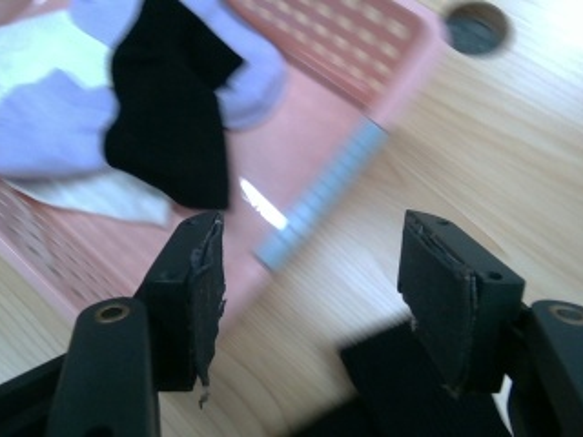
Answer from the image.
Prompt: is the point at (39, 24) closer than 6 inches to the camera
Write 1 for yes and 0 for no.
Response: 0

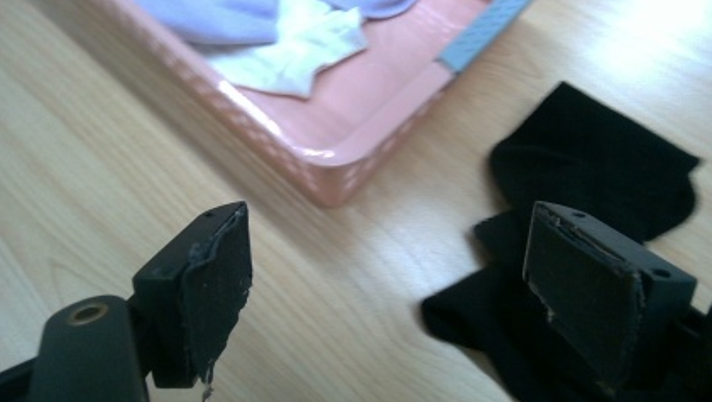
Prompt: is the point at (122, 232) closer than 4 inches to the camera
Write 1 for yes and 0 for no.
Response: 0

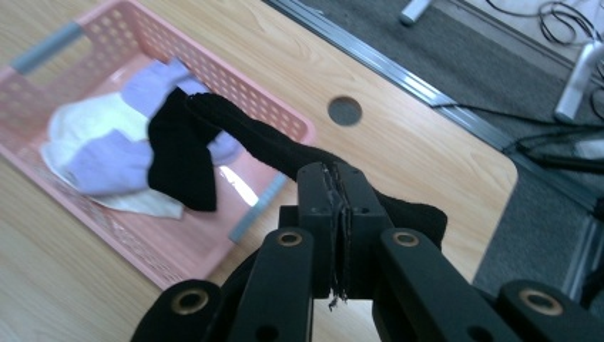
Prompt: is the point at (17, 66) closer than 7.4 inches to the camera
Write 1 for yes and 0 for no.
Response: 0

